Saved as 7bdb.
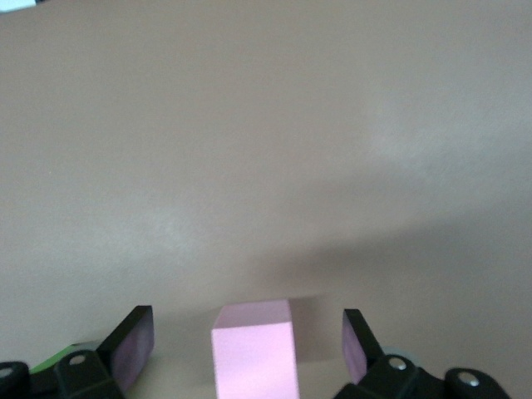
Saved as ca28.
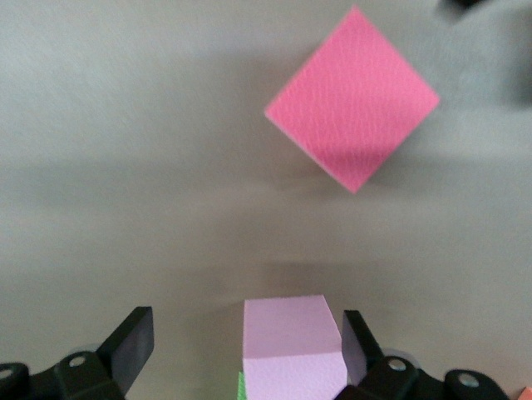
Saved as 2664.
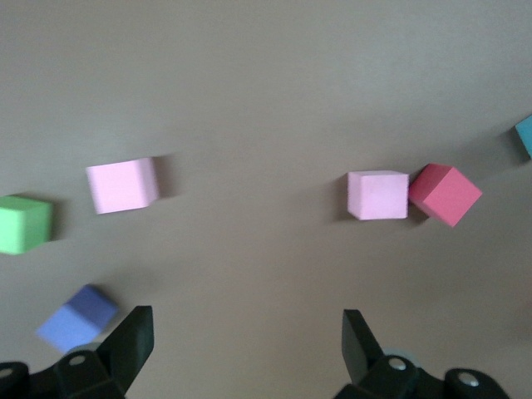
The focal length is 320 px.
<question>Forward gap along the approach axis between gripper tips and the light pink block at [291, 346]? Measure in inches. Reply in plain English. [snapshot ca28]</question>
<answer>Along the tool axis, the light pink block at [291, 346] sits beyond the tool tip by 0.6 inches.</answer>
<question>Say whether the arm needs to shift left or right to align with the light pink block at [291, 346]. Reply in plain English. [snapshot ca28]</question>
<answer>Measured against the claw, the light pink block at [291, 346] lies right.</answer>
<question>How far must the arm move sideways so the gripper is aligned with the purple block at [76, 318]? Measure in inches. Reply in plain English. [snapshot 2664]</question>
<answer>With respect to the gripper tips, the lateral displacement of the purple block at [76, 318] is 9.9 inches left.</answer>
